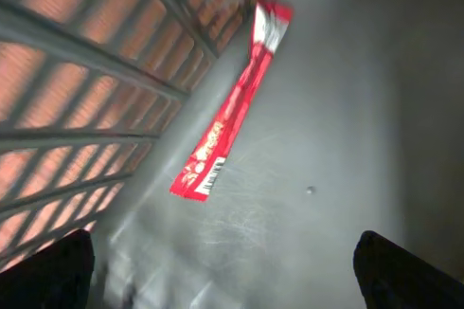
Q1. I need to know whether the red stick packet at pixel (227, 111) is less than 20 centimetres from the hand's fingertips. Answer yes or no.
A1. Yes

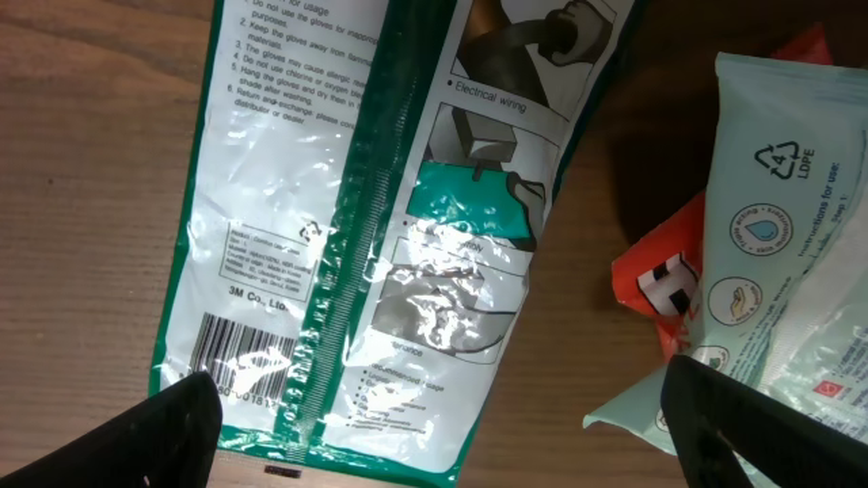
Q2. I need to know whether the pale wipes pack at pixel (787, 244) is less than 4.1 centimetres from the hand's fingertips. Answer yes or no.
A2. No

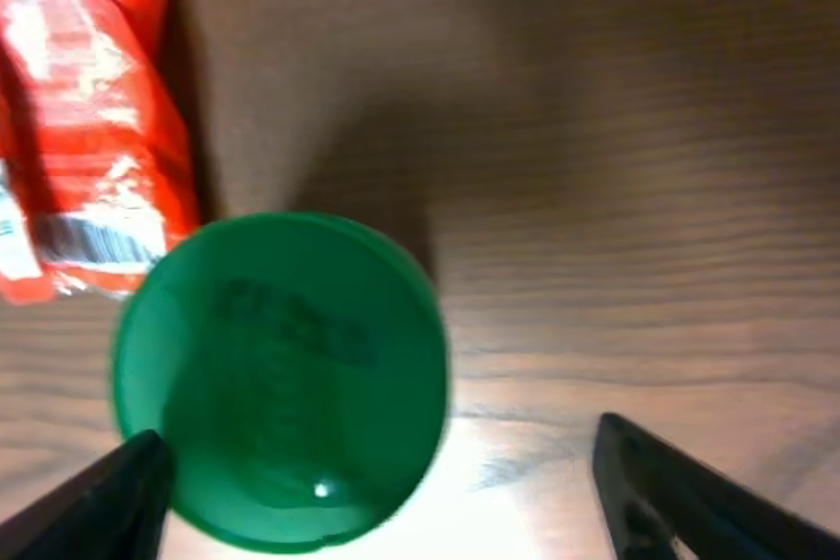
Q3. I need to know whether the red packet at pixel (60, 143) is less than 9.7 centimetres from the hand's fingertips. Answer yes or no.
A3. No

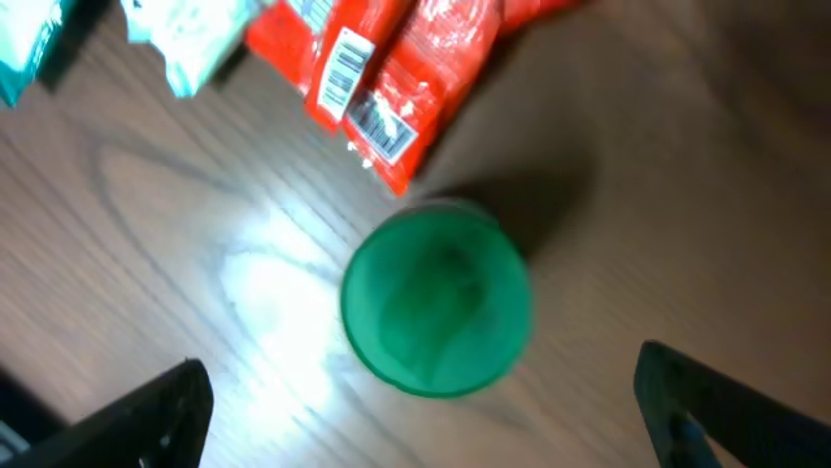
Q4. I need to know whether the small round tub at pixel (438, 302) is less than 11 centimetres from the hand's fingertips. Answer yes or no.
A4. Yes

